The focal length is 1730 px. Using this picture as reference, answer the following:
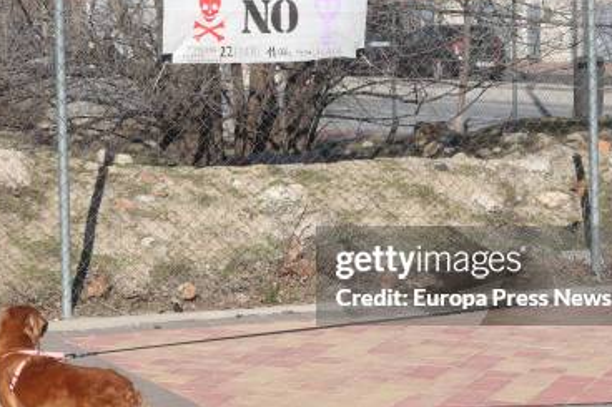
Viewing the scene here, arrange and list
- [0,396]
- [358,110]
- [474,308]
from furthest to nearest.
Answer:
[358,110]
[474,308]
[0,396]

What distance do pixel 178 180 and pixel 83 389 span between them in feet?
18.5

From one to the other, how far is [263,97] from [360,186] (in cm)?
167

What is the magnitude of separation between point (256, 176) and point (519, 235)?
1950 millimetres

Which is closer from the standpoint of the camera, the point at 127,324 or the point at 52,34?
the point at 127,324

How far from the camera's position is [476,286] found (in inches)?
472

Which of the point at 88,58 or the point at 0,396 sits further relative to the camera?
the point at 88,58

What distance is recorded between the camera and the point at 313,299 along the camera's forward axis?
453 inches

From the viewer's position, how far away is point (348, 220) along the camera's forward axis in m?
12.2

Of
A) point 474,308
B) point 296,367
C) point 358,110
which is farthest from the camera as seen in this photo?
point 358,110

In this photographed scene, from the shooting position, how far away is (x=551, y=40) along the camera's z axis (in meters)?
14.0

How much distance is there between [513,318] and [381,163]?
2432 mm

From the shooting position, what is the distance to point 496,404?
8.52 metres

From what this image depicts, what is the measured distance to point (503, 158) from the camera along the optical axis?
14173mm

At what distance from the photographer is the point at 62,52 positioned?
10508mm

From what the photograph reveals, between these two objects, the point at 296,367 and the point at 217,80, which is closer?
the point at 296,367

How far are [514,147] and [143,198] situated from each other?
442 centimetres

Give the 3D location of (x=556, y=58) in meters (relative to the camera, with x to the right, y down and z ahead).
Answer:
(2.11, -1.22, 14.67)

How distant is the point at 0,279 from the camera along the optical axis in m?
10.9

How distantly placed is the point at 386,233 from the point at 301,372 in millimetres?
3136

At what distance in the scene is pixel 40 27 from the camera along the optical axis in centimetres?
1269

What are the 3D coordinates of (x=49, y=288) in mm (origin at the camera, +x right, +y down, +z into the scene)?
(-1639, 542, 10974)

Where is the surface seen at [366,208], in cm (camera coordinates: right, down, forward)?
(43, 4, 1237)
